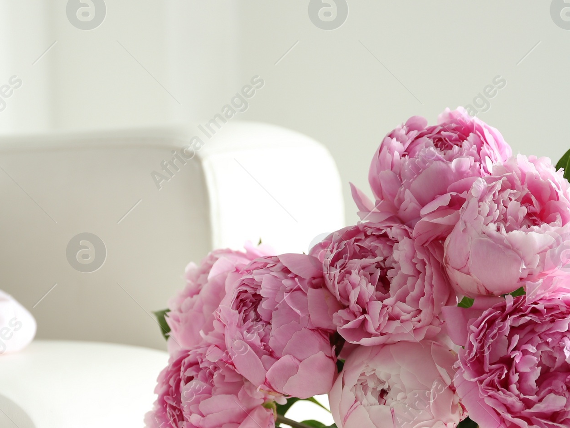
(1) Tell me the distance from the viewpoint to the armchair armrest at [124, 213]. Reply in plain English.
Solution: The camera is separated from the armchair armrest at [124, 213] by 1.91 metres.
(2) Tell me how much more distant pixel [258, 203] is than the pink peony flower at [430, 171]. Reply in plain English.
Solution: Behind the pink peony flower at [430, 171], at a greater camera distance, sits pixel [258, 203], by 0.64 metres.
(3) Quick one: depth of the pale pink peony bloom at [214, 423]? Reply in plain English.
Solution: Relative to the camera, the pale pink peony bloom at [214, 423] sits at a depth of 1.26 metres.
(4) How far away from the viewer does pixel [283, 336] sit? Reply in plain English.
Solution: Pixel [283, 336] is at a depth of 1.23 metres.
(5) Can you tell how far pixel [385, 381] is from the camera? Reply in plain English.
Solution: The depth of pixel [385, 381] is 1.21 metres.
